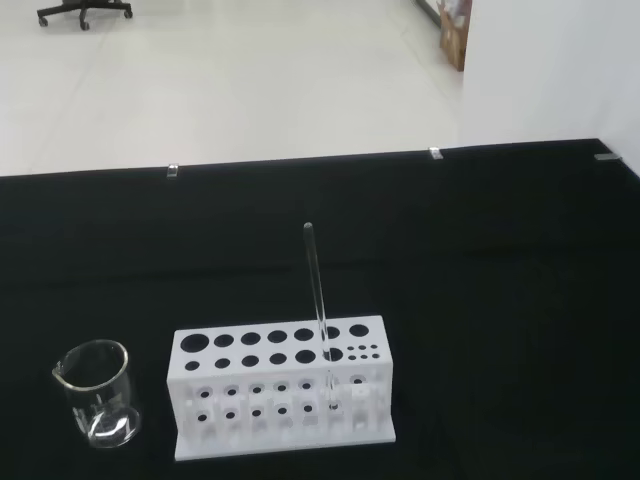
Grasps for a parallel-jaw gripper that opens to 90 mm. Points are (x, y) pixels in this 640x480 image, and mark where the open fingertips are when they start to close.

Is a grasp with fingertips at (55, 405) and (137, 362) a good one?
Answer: Yes

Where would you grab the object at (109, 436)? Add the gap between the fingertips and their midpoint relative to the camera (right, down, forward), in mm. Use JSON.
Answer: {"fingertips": [[50, 401], [141, 366]], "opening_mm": 90, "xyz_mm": [-230, 146, 628]}

